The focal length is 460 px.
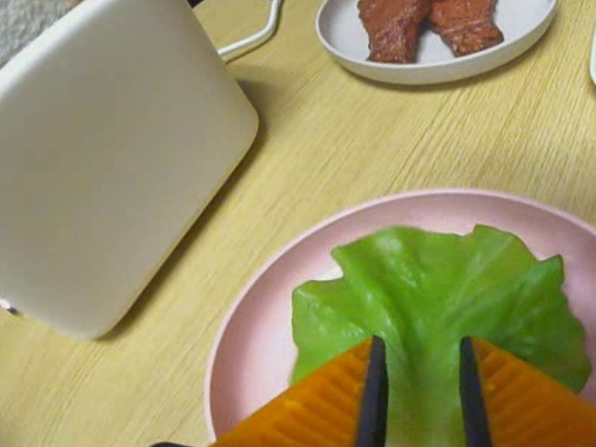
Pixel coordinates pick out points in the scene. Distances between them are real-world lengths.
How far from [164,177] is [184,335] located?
0.11 metres

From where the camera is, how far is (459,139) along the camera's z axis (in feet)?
0.88

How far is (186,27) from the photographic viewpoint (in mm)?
233

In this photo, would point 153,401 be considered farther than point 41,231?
Yes

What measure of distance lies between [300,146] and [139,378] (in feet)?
0.69

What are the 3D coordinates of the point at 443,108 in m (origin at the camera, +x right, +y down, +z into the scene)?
(0.094, -0.087, 0.285)

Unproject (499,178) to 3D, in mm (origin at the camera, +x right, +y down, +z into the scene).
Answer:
(112, -27, 242)

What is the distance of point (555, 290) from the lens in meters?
0.16

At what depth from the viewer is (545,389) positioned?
0.336 feet

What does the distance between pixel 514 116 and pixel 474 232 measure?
11.7cm

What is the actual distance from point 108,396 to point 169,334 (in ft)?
0.23

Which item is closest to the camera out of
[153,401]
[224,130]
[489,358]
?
[489,358]

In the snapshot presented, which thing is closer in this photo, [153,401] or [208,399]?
[208,399]

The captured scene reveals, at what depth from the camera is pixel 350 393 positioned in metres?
0.12

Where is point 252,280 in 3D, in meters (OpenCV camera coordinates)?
(-0.023, 0.032, 0.227)

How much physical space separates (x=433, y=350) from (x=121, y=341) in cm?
21.2

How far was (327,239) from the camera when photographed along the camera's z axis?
228 millimetres

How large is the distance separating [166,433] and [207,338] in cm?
7.3

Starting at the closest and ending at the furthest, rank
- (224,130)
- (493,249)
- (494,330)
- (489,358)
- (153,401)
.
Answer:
(489,358) → (494,330) → (493,249) → (153,401) → (224,130)

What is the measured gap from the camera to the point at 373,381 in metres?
0.12

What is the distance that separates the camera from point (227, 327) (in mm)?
216

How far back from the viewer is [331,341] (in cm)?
18.5

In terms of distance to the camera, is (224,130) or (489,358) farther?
(224,130)
